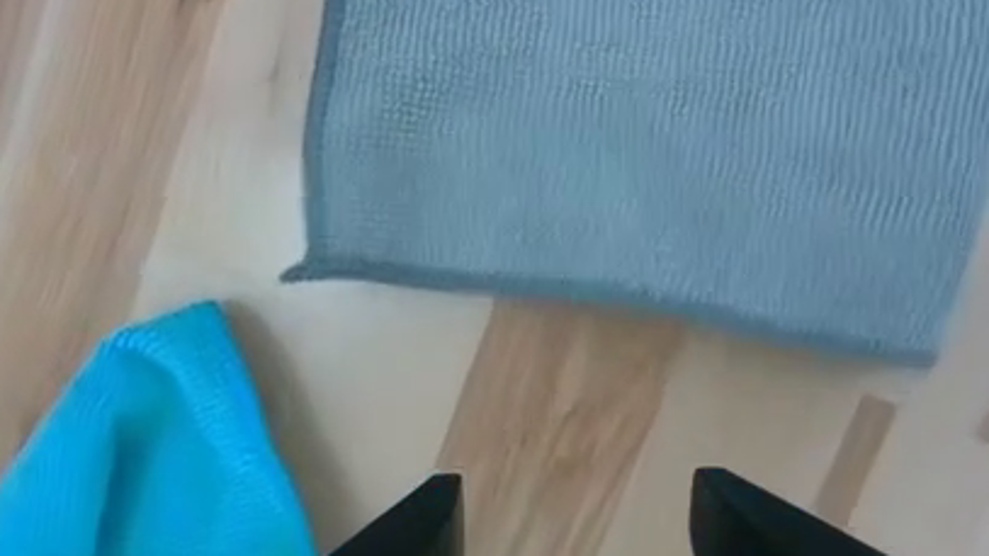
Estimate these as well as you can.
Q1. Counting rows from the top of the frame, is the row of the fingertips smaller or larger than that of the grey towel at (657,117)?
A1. larger

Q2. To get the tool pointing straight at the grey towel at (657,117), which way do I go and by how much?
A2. right: 2.6 centimeters / up: 4.8 centimeters

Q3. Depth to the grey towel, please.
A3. 18.2 centimeters

